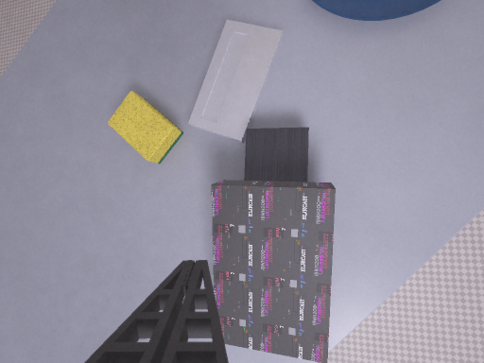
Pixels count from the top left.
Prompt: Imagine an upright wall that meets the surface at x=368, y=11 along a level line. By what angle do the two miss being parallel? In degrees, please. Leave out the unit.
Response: 69

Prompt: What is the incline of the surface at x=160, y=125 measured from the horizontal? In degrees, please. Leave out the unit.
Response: 1

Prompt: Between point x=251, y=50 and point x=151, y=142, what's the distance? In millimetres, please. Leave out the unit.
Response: 195

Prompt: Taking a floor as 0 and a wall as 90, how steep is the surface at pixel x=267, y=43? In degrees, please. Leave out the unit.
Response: 0

